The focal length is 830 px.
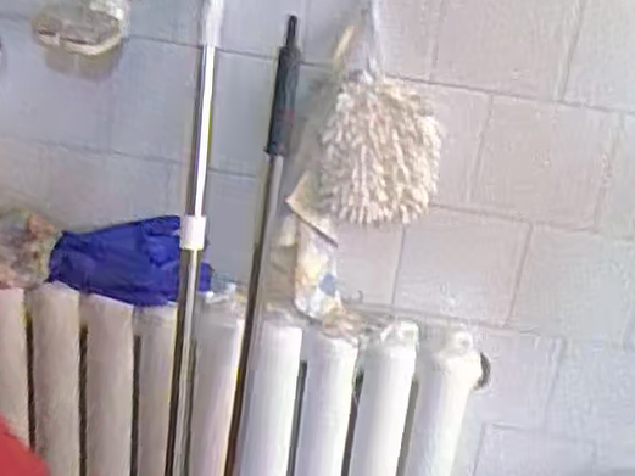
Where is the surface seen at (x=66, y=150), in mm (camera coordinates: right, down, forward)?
(-294, -104, 991)

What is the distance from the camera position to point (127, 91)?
3.078 ft

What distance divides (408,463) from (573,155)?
0.445 m

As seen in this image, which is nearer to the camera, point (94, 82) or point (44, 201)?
point (94, 82)

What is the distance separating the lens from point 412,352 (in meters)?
0.952

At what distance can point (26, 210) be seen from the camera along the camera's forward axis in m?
1.000

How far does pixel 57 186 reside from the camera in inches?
40.12

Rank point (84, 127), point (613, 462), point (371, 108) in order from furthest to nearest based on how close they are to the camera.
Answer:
point (613, 462), point (84, 127), point (371, 108)

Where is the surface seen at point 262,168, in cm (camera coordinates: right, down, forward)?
(-6.1, -7.7, 92.5)

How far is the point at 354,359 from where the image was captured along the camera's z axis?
96.4cm

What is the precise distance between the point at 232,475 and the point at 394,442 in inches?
9.62

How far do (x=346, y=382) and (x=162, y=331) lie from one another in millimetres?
224

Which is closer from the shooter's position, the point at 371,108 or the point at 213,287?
the point at 371,108

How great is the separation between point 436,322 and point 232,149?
32.9 centimetres

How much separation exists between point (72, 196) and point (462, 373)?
0.512 metres

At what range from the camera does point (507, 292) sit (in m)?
1.007

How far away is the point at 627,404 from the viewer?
3.412 ft

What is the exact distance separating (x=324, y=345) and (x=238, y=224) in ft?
0.583

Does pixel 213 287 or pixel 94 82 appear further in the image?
pixel 213 287

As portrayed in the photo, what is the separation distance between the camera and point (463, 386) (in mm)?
975

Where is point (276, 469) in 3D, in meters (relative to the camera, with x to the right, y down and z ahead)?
(-0.054, 0.307, 1.121)

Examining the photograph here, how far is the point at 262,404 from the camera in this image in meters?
1.076

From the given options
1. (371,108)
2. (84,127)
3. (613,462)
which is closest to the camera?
(371,108)
